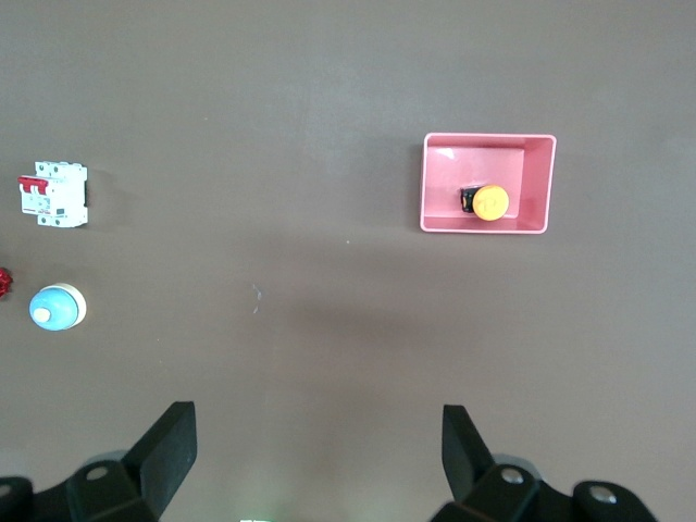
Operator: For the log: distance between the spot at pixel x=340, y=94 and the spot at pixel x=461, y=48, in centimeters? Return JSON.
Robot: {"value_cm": 15.4}
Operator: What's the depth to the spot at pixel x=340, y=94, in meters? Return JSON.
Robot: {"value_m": 0.517}
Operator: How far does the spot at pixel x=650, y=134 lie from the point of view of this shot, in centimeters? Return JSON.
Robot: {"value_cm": 51.7}
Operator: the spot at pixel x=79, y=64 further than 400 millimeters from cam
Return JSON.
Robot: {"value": true}
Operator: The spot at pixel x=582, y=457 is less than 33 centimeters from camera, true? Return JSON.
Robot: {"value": false}
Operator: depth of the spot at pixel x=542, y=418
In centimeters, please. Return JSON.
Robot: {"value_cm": 59.9}
